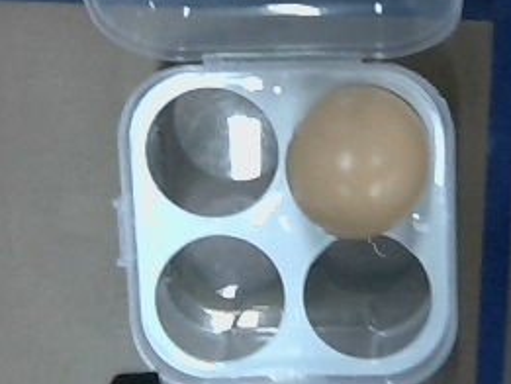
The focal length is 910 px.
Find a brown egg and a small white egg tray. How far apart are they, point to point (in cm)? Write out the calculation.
Brown egg: pixel (361, 145), depth ≈ 25.1 cm
Small white egg tray: pixel (294, 357), depth ≈ 28.4 cm
Gap across the image ≈ 7.1 cm
Depth gap = 28.4 − 25.1 = 3.3 cm
Straight-line distance = √(gap across the image² + depth gap²) = √(7.1² + 3.3²) = 7.8 cm
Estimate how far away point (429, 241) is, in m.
0.28
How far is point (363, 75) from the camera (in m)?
0.27
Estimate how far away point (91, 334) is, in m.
0.32
